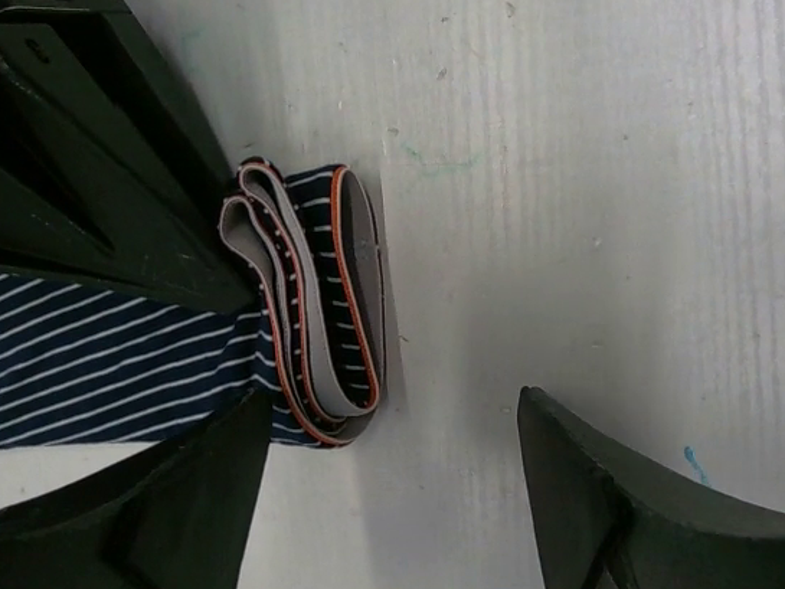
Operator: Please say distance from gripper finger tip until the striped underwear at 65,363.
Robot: 14.4 centimeters.
